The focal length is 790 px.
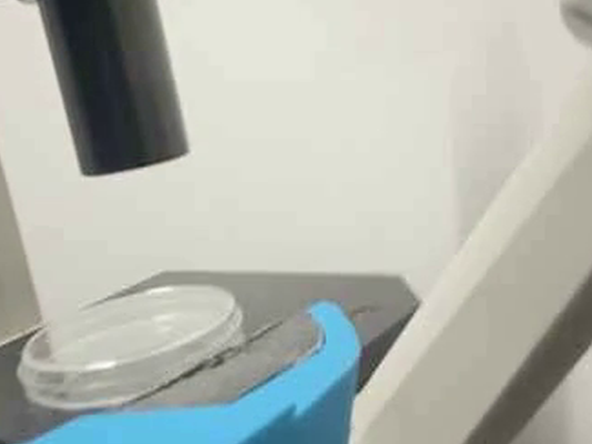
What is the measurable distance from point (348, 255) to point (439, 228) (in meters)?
0.074

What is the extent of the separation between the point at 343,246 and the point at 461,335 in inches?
13.35

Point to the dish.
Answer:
(132, 343)

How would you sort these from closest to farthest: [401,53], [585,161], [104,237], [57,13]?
1. [585,161]
2. [57,13]
3. [401,53]
4. [104,237]

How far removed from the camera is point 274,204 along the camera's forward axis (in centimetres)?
59.6

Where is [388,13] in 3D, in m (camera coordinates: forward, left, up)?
(0.508, -0.058, 0.132)

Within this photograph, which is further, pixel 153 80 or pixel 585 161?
pixel 153 80

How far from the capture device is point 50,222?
0.740m

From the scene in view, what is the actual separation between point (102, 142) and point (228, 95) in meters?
0.291

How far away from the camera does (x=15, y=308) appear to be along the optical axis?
429mm

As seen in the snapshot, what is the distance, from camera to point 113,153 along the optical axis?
1.005 feet

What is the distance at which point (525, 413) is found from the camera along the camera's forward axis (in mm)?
239

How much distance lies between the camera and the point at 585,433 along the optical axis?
0.470m

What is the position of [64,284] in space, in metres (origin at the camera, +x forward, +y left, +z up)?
(0.752, 0.223, -0.061)

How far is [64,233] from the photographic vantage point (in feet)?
2.407

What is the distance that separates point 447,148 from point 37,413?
1.034 feet

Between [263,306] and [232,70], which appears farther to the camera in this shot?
[232,70]

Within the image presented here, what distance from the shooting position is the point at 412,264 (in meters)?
0.545
